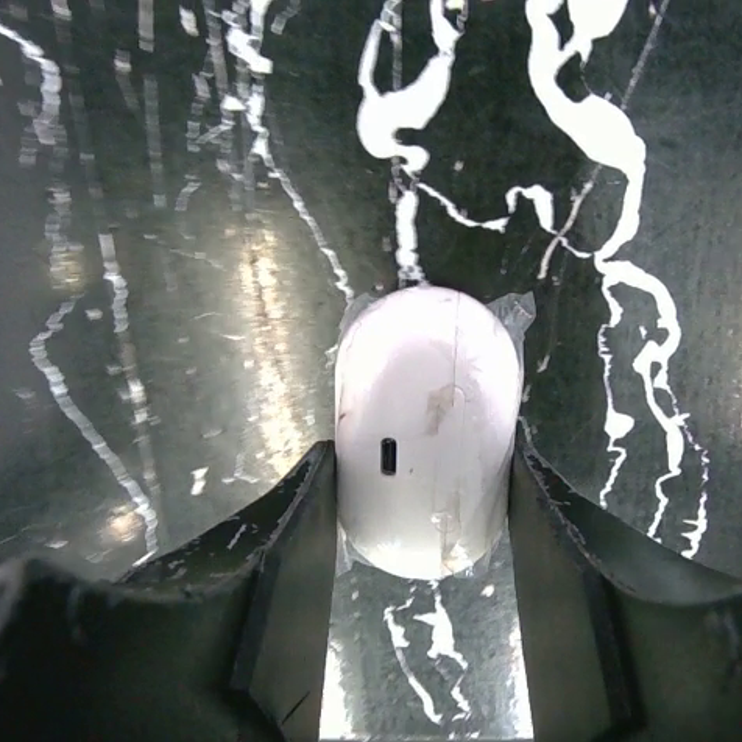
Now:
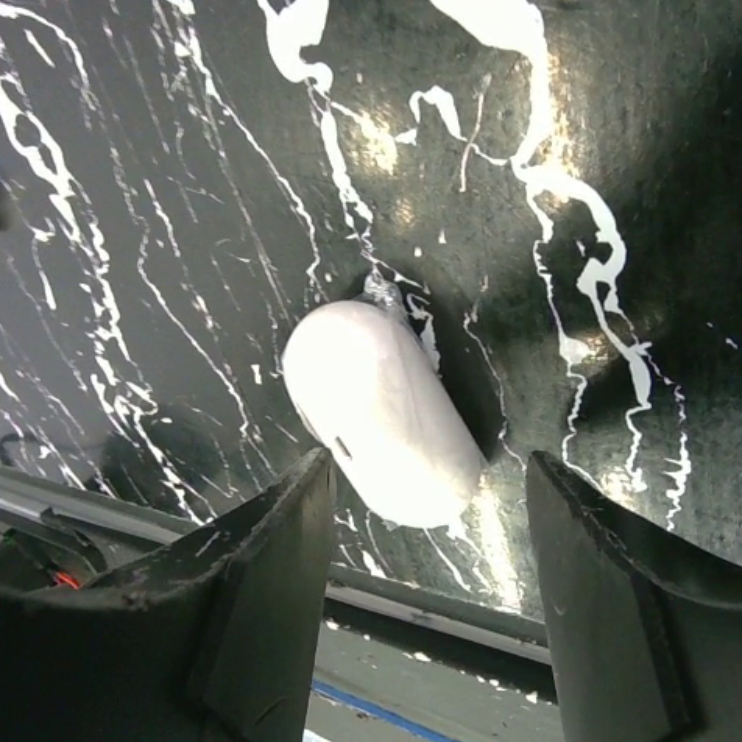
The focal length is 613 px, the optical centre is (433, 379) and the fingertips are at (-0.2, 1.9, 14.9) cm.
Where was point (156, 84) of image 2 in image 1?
[176, 132]
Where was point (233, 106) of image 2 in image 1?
[286, 170]
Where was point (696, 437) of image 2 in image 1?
[714, 496]
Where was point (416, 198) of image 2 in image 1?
[491, 281]
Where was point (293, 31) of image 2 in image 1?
[394, 114]
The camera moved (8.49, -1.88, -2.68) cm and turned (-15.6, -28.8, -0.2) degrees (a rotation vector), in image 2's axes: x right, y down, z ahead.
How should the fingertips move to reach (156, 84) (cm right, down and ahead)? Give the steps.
Match in image 1: (176, 132)
Lens distortion: small
With the camera's turn undone = (176, 132) rotated by (15.6, 28.8, 0.2) degrees = (487, -63)
Shift in x = 487 - 156 = 331 px
Pixels from centre = 487 - 433 = 54 px
Depth = (focal length * move right - pixels from centre * move ahead) / shift = (613 * 8.49 - 54 * (-2.68)) / 331 = (5204.37 - (-144.72)) / 331 = 5349.09 / 331 = 16.2 cm
Right of the camera = (x - centre x) * depth / focal length = (156 - 433) * 16.2 / 613 = -7.3 cm
Down from the camera = (y - centre y) * depth / focal length = (84 - 379) * 16.2 / 613 = -7.8 cm
Offset = (right, down, depth) - fingertips = (-7.3, -7.8, 16.2) - (-0.2, 1.9, 14.9) = (-7.1, -9.7, 1.3) cm
If I closed now, would that point be between the fingertips? no
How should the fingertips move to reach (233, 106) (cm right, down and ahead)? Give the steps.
Match in image 1: (286, 170)
Lens distortion: small
With the camera's turn undone = (286, 170) rotated by (15.6, 28.8, 0.2) degrees = (606, -47)
Shift in x = 606 - 233 = 373 px
Pixels from centre = 606 - 433 = 173 px
Depth = (focal length * move right - pixels from centre * move ahead) / shift = (613 * 8.49 - 173 * (-2.68)) / 373 = (5204.37 - (-463.64)) / 373 = 5668.01 / 373 = 15.2 cm
Right of the camera = (x - centre x) * depth / focal length = (233 - 433) * 15.2 / 613 = -5.0 cm
Down from the camera = (y - centre y) * depth / focal length = (106 - 379) * 15.2 / 613 = -6.8 cm
Offset = (right, down, depth) - fingertips = (-5.0, -6.8, 15.2) - (-0.2, 1.9, 14.9) = (-4.8, -8.7, 0.3) cm
If I closed now, would that point be between the fingertips? no
